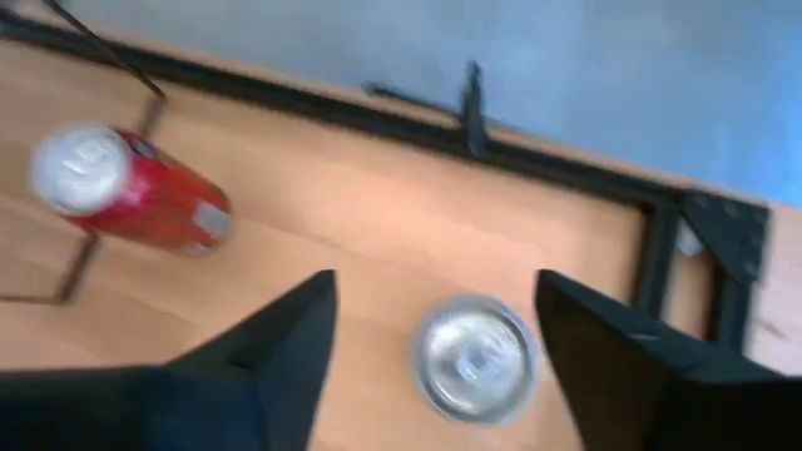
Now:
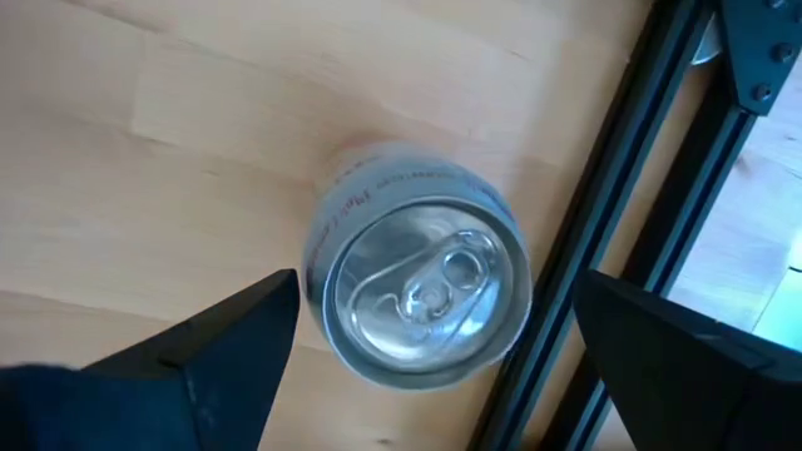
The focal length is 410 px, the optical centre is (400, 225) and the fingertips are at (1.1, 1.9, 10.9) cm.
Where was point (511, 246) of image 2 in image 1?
[515, 329]
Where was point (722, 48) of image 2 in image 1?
[702, 241]
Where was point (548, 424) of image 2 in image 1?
out of view
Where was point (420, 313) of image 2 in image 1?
[471, 372]
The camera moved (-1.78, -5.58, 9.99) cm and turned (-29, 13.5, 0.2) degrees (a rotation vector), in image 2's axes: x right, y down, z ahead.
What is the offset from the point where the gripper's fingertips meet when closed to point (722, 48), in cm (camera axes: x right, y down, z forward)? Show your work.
Match in image 1: (702, 241)
Lens distortion: small
With the camera's turn undone = (702, 241) rotated by (29, -13.5, -0.2) degrees = (595, 30)
Disparity in x = 595 - 722 = -127 px
Pixels from centre = 595 - 400 = 195 px
Depth = (focal length · move right - pixels from centre · move ahead) / disparity = (410 · (-1.78) - 195 · 9.99) / (-127) = (-729.8 - 1948.05) / (-127) = -2677.85 / (-127) = 21.1 cm
Right of the camera ≈ 16.8 cm
Down from the camera ≈ -9.2 cm
Offset = (right, down, depth) - fingertips = (16.8, -9.2, 21.1) - (1.1, 1.9, 10.9) = (15.7, -11.1, 10.2) cm
Would the fingertips close on that exact spot? no
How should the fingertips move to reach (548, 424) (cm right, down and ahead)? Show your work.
Match in image 1: out of view, so can't triangulate
Estimated depth ≈ 27.0 cm
Right of the camera = (x - centre x) · depth / focal length = (548 - 400) · 27.0 / 410 = 9.7 cm
Down from the camera = (y - centre y) · depth / focal length = (424 - 225) · 27.0 / 410 = 13.1 cm
Offset = (right, down, depth) - fingertips = (9.7, 13.1, 27.0) - (1.1, 1.9, 10.9) = (8.6, 11.2, 16.1) cm
Would the fingertips close on that exact spot? no
